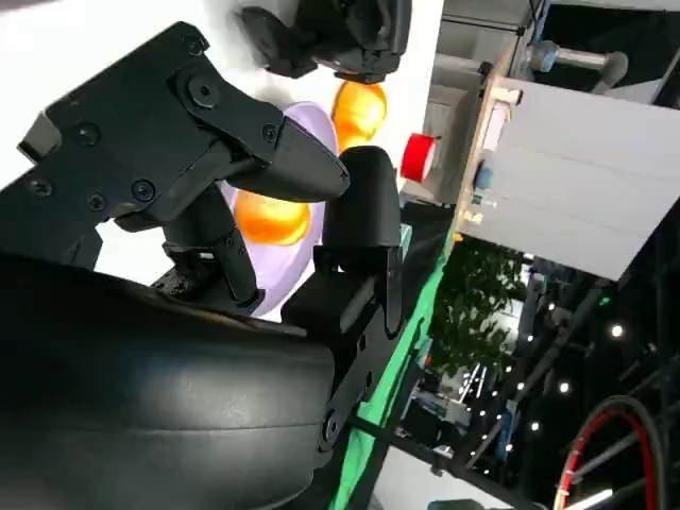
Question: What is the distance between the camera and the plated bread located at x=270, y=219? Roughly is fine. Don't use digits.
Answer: thirty-three centimetres

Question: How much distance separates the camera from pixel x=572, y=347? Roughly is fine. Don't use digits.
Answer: four hundred fifty-eight centimetres

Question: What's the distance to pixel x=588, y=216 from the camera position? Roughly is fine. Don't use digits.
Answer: two hundred nineteen centimetres

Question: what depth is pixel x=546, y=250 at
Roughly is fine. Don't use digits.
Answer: two hundred forty-six centimetres

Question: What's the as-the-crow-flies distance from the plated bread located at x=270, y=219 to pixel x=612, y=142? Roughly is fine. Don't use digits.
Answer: two hundred nine centimetres

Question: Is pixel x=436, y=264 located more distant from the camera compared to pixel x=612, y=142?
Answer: nope

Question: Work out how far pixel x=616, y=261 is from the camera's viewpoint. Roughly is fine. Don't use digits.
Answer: two hundred thirty-two centimetres

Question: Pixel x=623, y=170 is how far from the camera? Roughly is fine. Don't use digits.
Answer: one hundred ninety-four centimetres

